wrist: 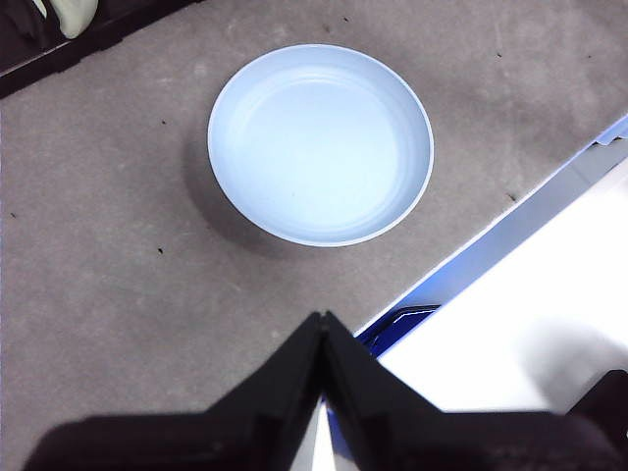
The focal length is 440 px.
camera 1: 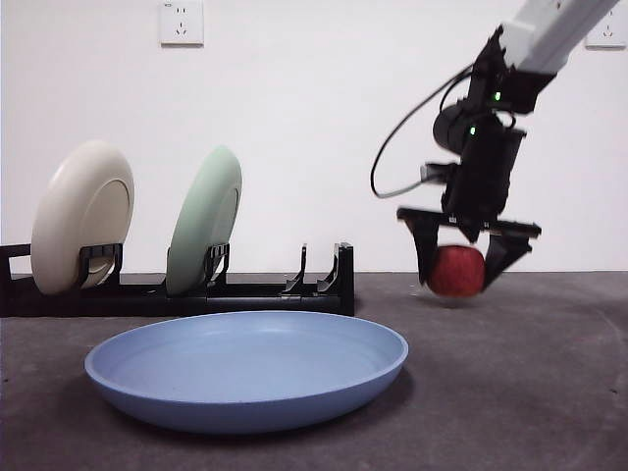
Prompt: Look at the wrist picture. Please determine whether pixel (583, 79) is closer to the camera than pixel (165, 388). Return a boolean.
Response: False

